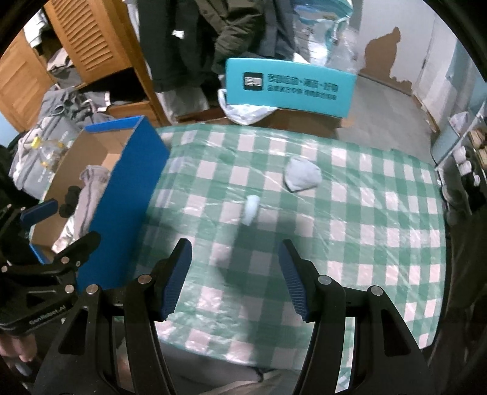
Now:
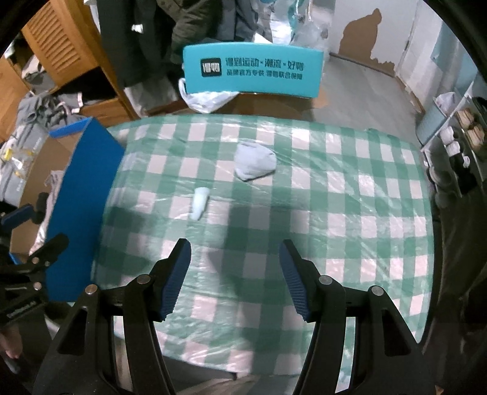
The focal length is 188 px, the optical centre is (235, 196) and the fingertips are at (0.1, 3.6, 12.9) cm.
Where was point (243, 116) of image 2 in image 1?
[288, 132]
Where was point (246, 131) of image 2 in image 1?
[292, 146]
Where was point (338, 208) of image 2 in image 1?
[368, 220]
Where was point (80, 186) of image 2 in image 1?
[125, 183]
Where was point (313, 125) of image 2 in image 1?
[349, 145]
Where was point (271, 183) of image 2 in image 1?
[314, 195]
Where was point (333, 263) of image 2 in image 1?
[364, 268]
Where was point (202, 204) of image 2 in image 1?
[254, 211]
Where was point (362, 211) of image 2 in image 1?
[388, 223]
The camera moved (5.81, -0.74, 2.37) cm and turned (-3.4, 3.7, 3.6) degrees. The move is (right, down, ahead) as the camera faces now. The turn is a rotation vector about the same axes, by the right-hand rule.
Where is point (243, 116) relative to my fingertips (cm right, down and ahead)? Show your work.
Same point in image 1: (288, 132)
Lens distortion: too large to triangulate
Depth by eye ≈ 30.9 cm
Right of the camera ≈ 1.3 cm
Down from the camera ≈ -14.0 cm
From the fingertips = (right, down, depth) - fingertips = (1.3, -14.0, 30.9) - (0.1, 3.6, 12.9) = (1.2, -17.6, 18.0) cm
Would the fingertips close on that exact spot? no
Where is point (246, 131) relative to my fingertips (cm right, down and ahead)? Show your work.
Same point in image 1: (292, 146)
Lens distortion: too large to triangulate
Depth by eye ≈ 30.5 cm
Right of the camera ≈ 1.8 cm
Down from the camera ≈ -11.0 cm
From the fingertips = (right, down, depth) - fingertips = (1.8, -11.0, 30.5) - (0.1, 3.6, 12.9) = (1.7, -14.6, 17.6) cm
Would the fingertips close on that exact spot? no
